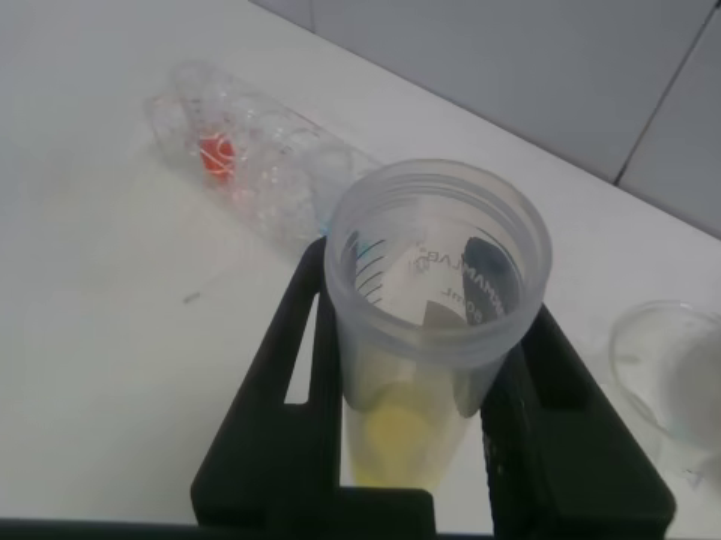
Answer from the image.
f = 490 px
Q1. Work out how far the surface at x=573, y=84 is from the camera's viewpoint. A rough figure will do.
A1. 0.42 metres

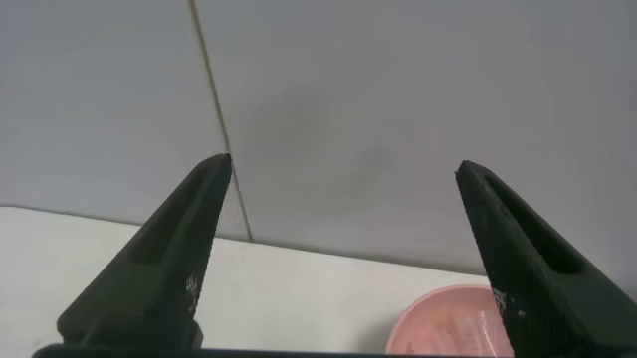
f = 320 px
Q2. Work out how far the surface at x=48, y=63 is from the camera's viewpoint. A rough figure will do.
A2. 0.23 metres

